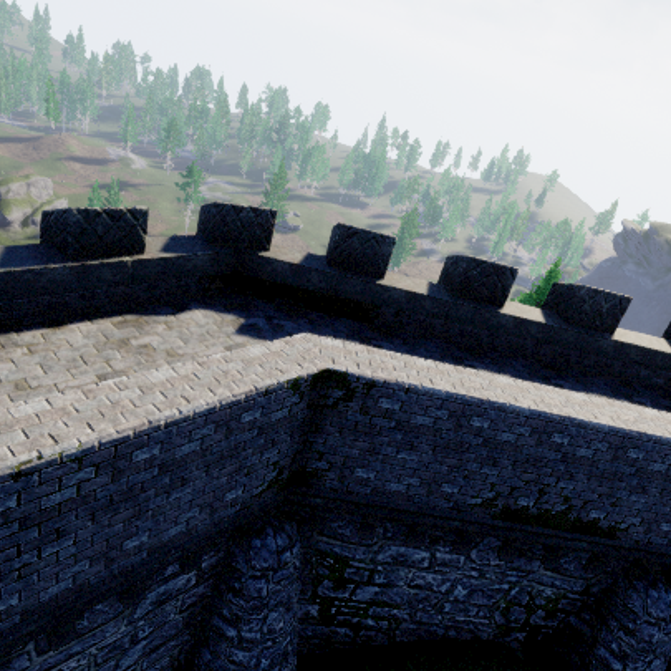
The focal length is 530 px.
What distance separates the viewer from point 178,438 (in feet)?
22.1

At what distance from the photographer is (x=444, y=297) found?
12.2m

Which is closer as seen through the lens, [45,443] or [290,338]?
[45,443]

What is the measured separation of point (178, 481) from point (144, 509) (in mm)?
501

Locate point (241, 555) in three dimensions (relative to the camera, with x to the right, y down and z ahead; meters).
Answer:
(-1.67, 3.97, 9.83)

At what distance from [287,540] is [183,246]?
615cm

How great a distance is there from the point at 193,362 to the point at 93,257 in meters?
3.46

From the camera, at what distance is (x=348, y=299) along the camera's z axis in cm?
1210

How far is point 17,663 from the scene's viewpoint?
24.8 feet

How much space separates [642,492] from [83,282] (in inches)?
421

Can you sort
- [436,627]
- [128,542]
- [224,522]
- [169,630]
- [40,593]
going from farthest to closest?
[436,627] > [169,630] > [224,522] > [128,542] > [40,593]

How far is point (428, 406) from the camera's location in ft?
28.3

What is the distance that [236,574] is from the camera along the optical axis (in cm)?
989

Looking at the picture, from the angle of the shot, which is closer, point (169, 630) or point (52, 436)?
point (52, 436)

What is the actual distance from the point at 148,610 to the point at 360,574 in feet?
13.8

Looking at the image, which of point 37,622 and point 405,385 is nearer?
point 37,622

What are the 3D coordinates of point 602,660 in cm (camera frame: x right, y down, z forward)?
(583, 706, 1140)

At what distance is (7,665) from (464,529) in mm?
7302

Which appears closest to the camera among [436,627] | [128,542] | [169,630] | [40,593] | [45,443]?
[45,443]

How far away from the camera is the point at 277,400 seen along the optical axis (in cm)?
779

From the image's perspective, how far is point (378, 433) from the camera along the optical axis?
350 inches

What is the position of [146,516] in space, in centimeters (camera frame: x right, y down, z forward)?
(-241, 232, 707)

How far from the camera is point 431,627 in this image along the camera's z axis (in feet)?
39.7
